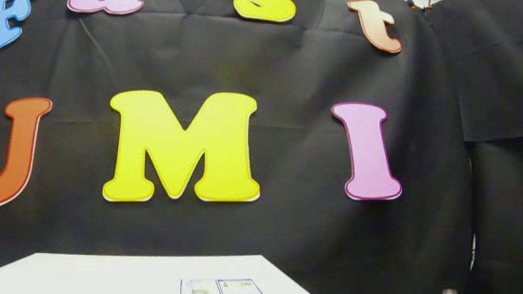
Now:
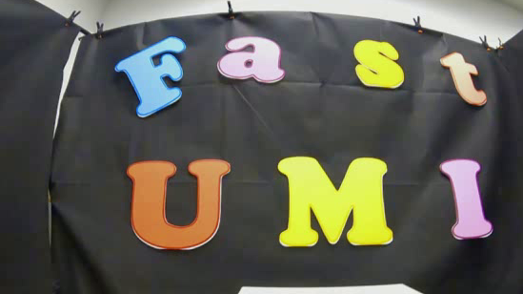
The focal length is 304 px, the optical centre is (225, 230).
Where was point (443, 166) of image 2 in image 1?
[336, 109]
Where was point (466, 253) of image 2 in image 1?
[365, 219]
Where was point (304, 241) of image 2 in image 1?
[135, 194]
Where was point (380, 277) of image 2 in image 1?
[239, 245]
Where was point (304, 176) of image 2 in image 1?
[142, 112]
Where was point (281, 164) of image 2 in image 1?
[115, 99]
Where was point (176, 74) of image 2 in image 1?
[23, 14]
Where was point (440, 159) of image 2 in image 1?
[332, 102]
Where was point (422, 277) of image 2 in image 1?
[302, 247]
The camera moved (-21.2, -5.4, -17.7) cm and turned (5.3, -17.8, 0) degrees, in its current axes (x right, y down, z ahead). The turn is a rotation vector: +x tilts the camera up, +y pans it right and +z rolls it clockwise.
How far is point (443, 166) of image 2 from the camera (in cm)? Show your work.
Match in image 1: (336, 109)
Lens distortion: too large to triangulate
Estimated depth ≈ 75.0 cm
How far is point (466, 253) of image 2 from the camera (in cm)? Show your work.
Match in image 1: (365, 219)
Lens distortion: too large to triangulate
Estimated depth ≈ 72.5 cm
